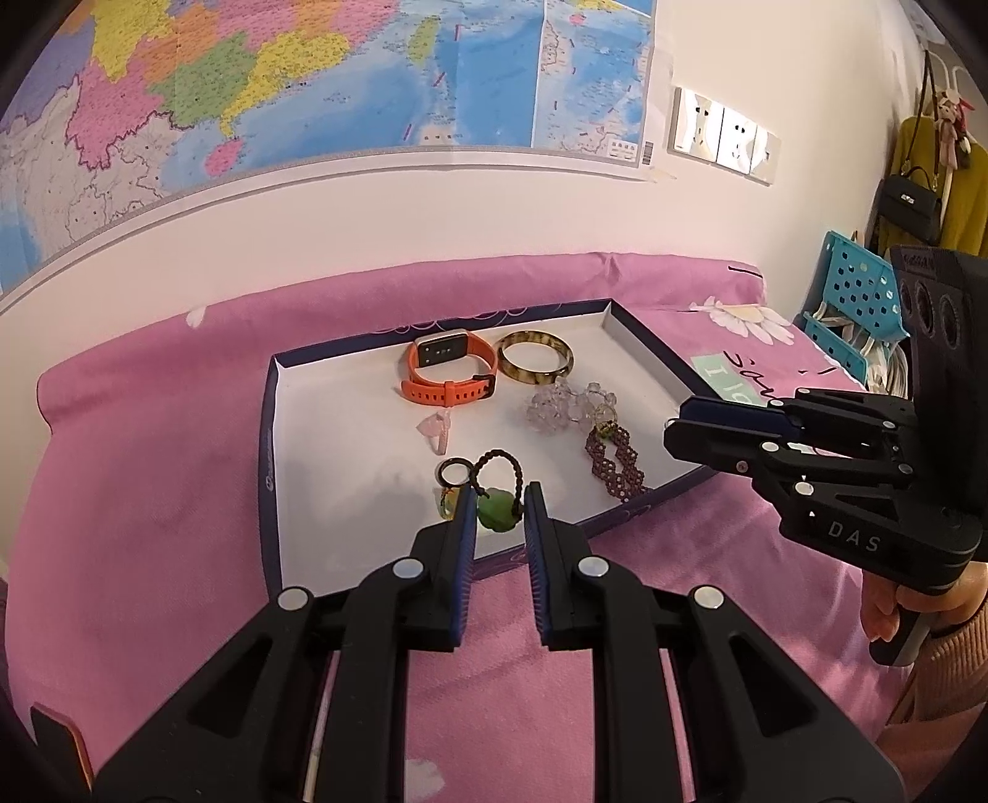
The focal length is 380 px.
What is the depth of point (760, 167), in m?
0.386
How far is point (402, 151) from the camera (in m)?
0.269
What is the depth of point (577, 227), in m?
0.379
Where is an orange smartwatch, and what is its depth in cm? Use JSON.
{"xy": [433, 349], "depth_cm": 28.1}
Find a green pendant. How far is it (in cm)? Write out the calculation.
Location: (495, 508)
Edges: (498, 489), (498, 532)
Apparent span = 532 − 489 = 43 px
Physical span ≈ 1.5 cm
Depth = focal length × physical span ÷ apparent span = 380 × 1.5 ÷ 43 = 13.3 cm
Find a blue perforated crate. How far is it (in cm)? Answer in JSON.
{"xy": [818, 333], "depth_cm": 64.8}
